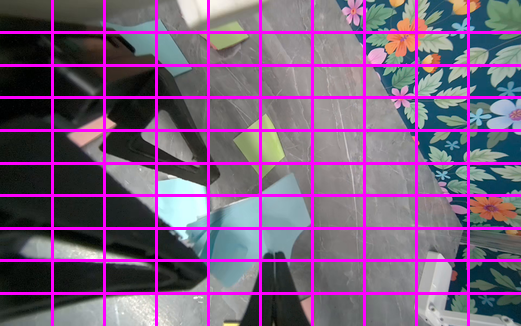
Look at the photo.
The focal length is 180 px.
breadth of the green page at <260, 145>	69 mm
